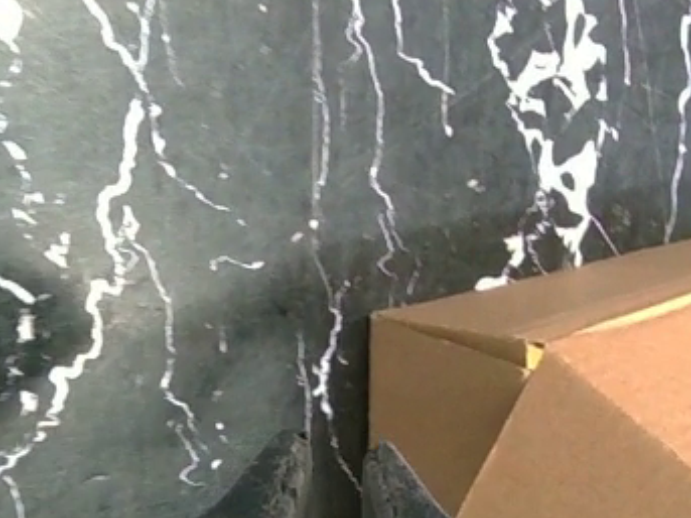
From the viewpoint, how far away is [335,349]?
0.707 ft

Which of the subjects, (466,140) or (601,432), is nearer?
(601,432)

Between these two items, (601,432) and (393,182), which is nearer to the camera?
(601,432)

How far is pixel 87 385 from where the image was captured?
0.568 feet

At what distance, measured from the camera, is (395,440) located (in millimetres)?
219

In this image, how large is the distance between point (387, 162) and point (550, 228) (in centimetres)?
7.2

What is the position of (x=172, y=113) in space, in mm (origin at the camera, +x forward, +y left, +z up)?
(175, 34, 28)

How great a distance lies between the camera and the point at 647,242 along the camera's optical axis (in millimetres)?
302

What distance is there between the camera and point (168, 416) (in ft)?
0.613

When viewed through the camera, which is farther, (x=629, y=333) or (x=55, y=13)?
(x=629, y=333)

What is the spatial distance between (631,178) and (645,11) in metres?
0.051

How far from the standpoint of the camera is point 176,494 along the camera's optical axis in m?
0.191

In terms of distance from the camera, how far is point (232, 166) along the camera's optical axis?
0.187m

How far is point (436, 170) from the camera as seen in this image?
0.745ft

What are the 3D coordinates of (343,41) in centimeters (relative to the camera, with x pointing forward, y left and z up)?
(20.0, 0.0, 4.8)

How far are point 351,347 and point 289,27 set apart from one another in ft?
0.256

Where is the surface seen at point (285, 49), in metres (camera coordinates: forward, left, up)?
(0.190, 0.013, 0.044)

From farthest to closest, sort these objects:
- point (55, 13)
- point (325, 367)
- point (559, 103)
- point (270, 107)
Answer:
point (559, 103) → point (325, 367) → point (270, 107) → point (55, 13)

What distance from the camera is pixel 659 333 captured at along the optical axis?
0.658 ft

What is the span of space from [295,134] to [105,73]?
0.150 feet

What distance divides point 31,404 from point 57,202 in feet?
0.128

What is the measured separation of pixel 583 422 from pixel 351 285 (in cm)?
6.8

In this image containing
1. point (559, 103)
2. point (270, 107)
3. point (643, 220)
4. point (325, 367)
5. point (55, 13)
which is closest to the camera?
point (55, 13)
